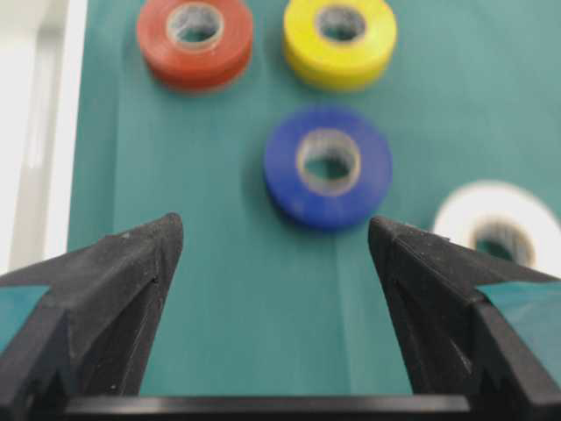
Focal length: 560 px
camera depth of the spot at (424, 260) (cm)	11.9
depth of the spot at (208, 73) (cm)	34.7
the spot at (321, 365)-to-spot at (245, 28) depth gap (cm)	6.8
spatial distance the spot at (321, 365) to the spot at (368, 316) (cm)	3.8
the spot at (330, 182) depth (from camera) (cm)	33.3
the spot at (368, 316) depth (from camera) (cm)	30.5
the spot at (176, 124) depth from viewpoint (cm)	34.9
